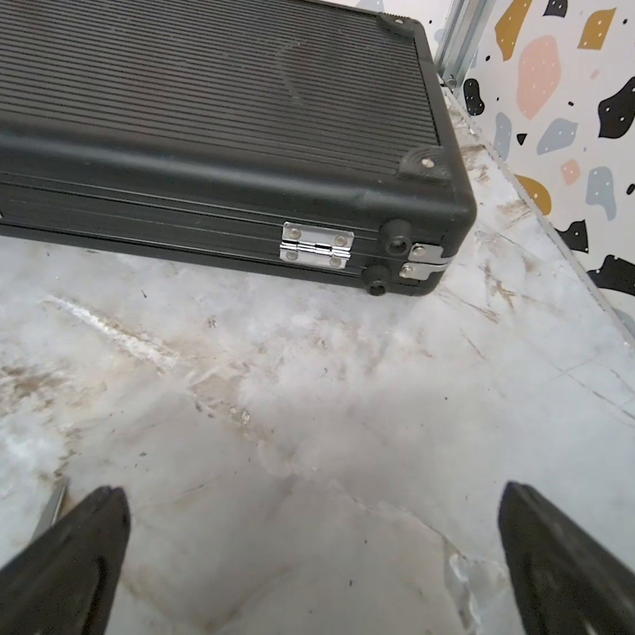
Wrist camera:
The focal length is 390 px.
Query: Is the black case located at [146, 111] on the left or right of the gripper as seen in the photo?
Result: left
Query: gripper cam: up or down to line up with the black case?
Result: up
